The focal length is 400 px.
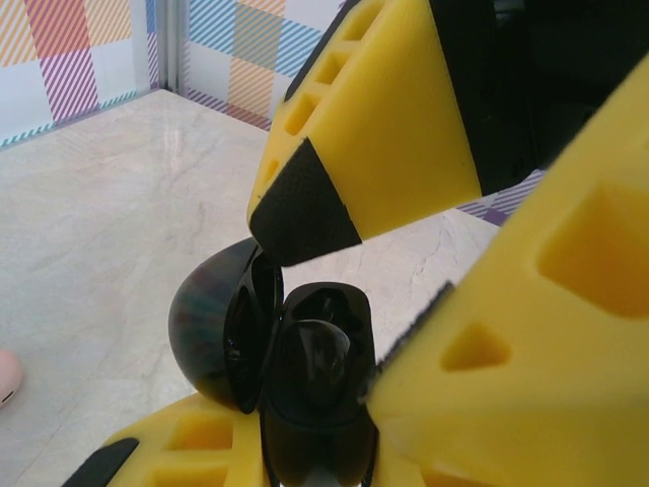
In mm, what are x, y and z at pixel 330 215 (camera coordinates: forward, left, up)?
(85, -2, 6)

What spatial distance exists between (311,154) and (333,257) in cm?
40.6

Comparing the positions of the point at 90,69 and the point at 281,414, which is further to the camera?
the point at 90,69

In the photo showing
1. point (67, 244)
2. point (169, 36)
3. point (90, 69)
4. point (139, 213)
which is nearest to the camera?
point (67, 244)

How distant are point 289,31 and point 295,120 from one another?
2.162ft

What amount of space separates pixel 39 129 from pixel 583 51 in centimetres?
67.2

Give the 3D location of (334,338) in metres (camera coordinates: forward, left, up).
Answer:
(0.075, -0.003, -0.018)

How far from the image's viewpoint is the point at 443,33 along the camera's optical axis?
0.079 metres

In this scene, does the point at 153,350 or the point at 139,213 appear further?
the point at 139,213

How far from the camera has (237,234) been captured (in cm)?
47.4

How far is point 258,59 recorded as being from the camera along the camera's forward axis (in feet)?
2.310

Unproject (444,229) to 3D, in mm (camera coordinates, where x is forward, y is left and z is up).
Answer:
(583, -185, 22)

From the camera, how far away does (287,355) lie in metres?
0.072

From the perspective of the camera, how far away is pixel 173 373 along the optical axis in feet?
1.081

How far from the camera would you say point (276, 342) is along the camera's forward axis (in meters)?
0.078

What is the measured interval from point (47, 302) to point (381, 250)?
36.5 cm

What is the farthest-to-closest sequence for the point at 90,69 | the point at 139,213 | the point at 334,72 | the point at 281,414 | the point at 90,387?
the point at 90,69, the point at 139,213, the point at 90,387, the point at 334,72, the point at 281,414

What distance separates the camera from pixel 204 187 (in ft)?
1.735

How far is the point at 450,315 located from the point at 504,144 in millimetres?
74

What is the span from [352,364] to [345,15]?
76 mm

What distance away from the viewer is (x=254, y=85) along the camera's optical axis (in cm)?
73.5

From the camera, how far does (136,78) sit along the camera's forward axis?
2.311 ft

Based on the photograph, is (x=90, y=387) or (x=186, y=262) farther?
(x=186, y=262)
